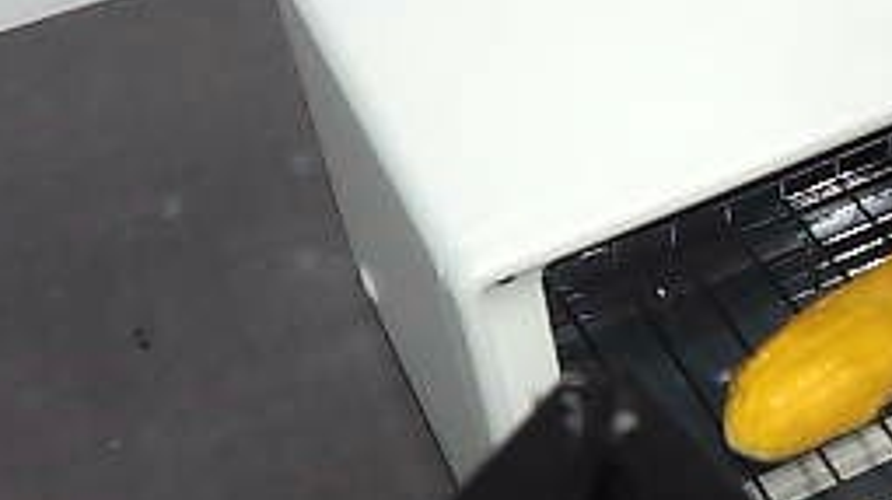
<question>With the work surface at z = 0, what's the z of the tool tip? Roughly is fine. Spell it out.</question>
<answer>Thirty-nine centimetres</answer>
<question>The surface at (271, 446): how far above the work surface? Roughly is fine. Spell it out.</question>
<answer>Zero centimetres</answer>
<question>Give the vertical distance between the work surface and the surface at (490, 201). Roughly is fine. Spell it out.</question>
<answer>Twenty centimetres</answer>
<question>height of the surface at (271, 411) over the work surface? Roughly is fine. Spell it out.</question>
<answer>Zero centimetres</answer>
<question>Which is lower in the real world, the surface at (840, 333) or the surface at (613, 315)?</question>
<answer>The surface at (613, 315)</answer>
